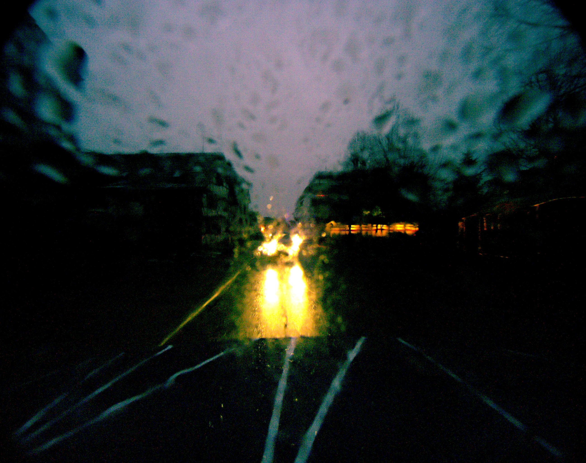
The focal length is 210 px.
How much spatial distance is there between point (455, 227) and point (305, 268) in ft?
47.5

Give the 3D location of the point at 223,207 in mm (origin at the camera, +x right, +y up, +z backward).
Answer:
(-7156, 2678, -20895)

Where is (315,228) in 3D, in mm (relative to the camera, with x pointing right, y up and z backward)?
(4129, 1023, -40725)

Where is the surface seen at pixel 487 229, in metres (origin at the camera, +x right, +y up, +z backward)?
(8.54, 0.18, -9.11)

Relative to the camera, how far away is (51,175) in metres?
6.32

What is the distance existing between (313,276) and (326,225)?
33.4 m

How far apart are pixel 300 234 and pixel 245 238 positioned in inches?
1536

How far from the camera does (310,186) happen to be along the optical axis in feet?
132

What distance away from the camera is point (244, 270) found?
9261 mm

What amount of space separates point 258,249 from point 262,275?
12175mm

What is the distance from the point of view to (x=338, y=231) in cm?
4094

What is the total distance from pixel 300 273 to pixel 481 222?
859cm

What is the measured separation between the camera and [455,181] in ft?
46.9

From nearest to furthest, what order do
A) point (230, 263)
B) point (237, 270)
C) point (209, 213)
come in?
point (237, 270) < point (230, 263) < point (209, 213)

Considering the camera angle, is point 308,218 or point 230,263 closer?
point 230,263

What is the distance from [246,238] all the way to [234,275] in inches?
821

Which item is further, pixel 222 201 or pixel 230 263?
pixel 222 201

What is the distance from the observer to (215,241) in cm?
1845

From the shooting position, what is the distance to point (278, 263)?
11234 millimetres

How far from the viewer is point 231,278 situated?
760 cm

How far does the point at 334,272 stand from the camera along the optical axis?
8496mm

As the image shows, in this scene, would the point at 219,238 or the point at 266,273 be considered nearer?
the point at 266,273

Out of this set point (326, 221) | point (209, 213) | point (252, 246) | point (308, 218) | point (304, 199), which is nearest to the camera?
point (209, 213)
